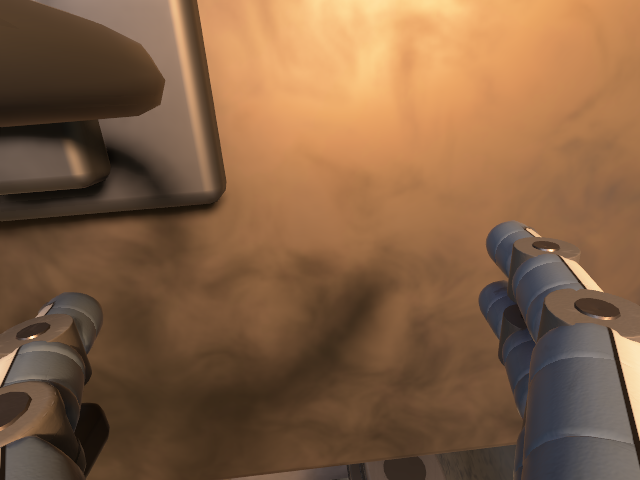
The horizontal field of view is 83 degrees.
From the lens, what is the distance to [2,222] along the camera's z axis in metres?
0.225

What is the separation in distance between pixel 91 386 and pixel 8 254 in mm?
113

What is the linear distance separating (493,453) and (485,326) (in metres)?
0.627

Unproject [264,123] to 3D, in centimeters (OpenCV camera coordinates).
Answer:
(-3.3, -7.0, 21.6)

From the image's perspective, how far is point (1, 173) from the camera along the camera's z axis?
168 mm

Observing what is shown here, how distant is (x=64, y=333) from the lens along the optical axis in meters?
0.096

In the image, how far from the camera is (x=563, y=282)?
0.267 feet

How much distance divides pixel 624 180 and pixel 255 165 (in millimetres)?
249

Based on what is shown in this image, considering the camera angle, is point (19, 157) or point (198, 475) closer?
point (19, 157)

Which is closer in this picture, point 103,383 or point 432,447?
point 103,383

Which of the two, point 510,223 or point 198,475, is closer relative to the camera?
point 510,223

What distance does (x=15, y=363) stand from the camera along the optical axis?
84mm

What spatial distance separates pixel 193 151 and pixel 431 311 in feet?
0.652

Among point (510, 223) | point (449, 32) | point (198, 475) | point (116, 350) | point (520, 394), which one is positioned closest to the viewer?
point (520, 394)

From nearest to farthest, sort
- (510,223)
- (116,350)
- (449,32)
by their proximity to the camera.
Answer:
(510,223) → (449,32) → (116,350)

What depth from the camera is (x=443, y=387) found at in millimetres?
300

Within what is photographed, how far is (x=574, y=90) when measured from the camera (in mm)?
223

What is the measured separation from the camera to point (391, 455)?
1.060ft

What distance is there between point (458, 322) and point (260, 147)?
19.5 cm

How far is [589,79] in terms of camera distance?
221 millimetres

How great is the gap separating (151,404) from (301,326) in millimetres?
136

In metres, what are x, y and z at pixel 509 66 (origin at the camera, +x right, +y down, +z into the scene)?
(0.113, -0.103, 0.215)

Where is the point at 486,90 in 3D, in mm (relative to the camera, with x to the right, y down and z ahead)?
(101, -91, 219)
